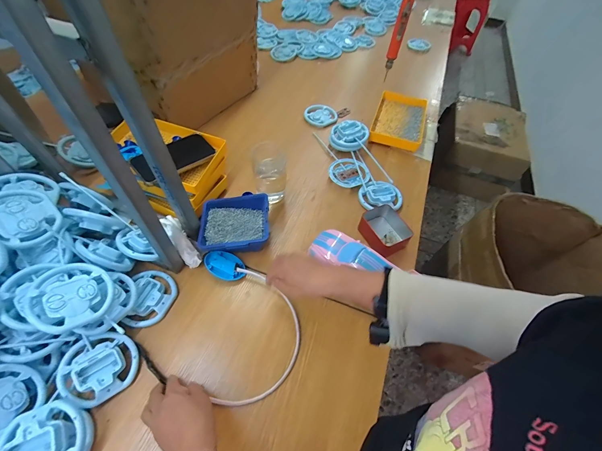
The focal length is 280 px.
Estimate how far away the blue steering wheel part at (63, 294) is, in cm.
41.9
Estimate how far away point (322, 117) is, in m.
0.83
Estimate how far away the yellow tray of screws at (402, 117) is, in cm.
81.5
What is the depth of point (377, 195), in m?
0.65
